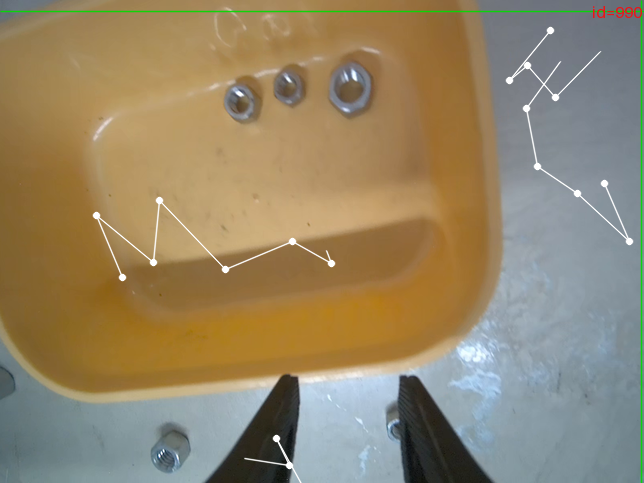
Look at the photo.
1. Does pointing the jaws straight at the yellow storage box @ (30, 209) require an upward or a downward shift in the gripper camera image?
up
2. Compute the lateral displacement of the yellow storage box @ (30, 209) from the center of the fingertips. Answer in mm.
left by 182 mm
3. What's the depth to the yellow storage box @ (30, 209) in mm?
154 mm
